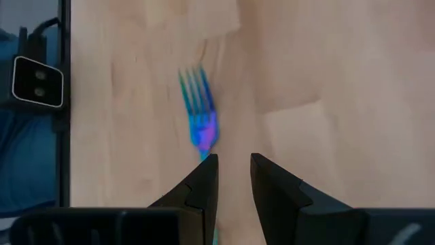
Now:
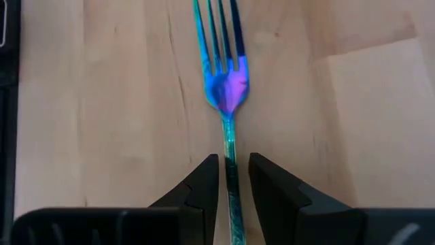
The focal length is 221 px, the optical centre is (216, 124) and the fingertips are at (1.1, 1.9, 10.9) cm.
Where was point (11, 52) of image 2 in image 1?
[66, 107]
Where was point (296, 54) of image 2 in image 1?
[246, 111]
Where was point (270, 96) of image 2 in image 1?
[231, 140]
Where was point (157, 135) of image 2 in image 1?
[160, 166]
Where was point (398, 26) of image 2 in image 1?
[311, 93]
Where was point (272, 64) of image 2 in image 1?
[231, 118]
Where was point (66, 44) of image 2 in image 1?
[101, 102]
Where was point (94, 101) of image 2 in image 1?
[120, 141]
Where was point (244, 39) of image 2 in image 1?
[214, 101]
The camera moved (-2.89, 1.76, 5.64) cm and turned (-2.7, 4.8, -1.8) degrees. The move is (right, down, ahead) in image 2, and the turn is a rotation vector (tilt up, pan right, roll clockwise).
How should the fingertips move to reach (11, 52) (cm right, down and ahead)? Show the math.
Same point in image 1: (66, 107)
Lens distortion: small
Without the rotation = (66, 107) rotated by (2.7, -4.8, 1.8) degrees = (37, 90)
Disparity in y = 90 − 52 = 38 px
Pixels from centre = 90 − 124 = -34 px
Depth = (focal length × move down − pixels from centre × move ahead) / disparity = (221 × 1.76 − (-34) × 5.64) / 38 = (388.96 − (-191.76)) / 38 = 580.72 / 38 = 15.3 cm
Right of the camera ≈ -14.3 cm
Down from the camera ≈ -5.1 cm
Offset = (right, down, depth) − fingertips = (-14.3, -5.1, 15.3) − (1.1, 1.9, 10.9) = (-15.4, -7.0, 4.4) cm
Would the fingertips close on that exact spot? no
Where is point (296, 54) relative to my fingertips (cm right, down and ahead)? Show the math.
Same point in image 1: (246, 111)
Lens distortion: small
Without the rotation = (246, 111) rotated by (2.7, -4.8, 1.8) degrees = (228, 101)
Disparity in x = 228 − 296 = -68 px
Pixels from centre = 228 − 216 = 12 px
Depth = (focal length × move right − pixels from centre × move ahead) / disparity = (221 × (-2.89) − 12 × 5.64) / (-68) = (-638.69 − 67.68) / (-68) = -706.37 / (-68) = 10.4 cm
Right of the camera = (x − centre x) × depth / focal length = (296 − 216) × 10.4 / 221 = 3.8 cm
Down from the camera = (y − centre y) × depth / focal length = (54 − 124) × 10.4 / 221 = -3.3 cm
Offset = (right, down, depth) − fingertips = (3.8, -3.3, 10.4) − (1.1, 1.9, 10.9) = (2.7, -5.2, -0.5) cm
Would the fingertips close on that exact spot? no
